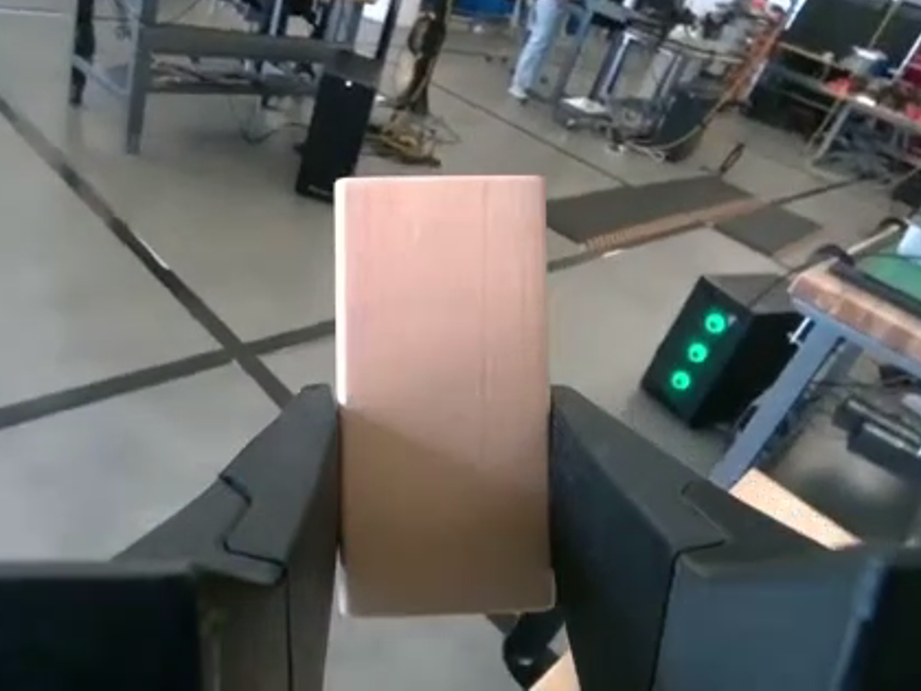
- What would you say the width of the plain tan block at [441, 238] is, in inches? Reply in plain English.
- Around 1.2 inches across.
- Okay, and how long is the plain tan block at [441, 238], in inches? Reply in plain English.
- I'd guess 2.5 inches.
